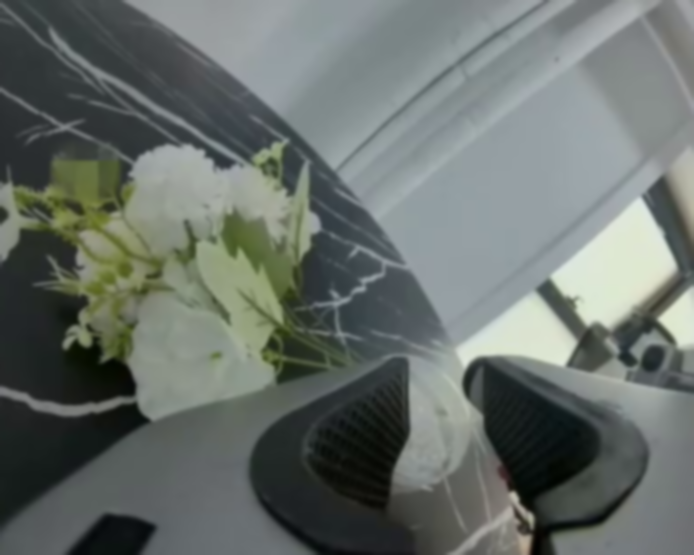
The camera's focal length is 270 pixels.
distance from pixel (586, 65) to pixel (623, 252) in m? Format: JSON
{"estimate_m": 1.004}
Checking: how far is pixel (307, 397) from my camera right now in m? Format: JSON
{"estimate_m": 0.088}
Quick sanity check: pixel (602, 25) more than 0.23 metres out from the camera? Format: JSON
{"estimate": true}
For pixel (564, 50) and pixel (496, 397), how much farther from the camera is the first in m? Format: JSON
{"estimate_m": 0.290}
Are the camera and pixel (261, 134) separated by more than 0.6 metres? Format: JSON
{"estimate": false}
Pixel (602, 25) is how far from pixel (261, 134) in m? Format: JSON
{"estimate_m": 0.916}
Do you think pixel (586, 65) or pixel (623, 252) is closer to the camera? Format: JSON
{"estimate": "pixel (586, 65)"}
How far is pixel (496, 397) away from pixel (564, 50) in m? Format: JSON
{"estimate_m": 0.837}
